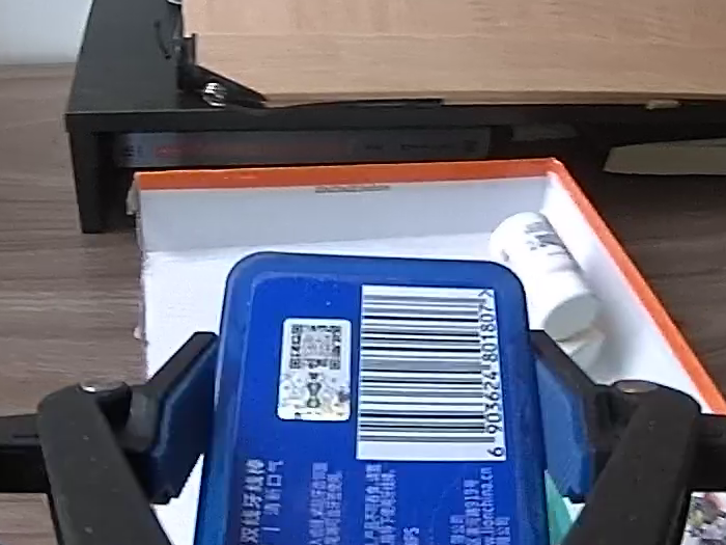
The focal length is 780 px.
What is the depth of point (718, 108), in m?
0.44
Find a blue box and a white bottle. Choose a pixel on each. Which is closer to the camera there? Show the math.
Blue box: at (375, 417), depth ≈ 12.0 cm
White bottle: at (526, 244), depth ≈ 34.5 cm
Comparison: 12.0 < 34.5
Closer to the camera: blue box
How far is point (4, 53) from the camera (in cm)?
54.7
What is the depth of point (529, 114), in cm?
40.8
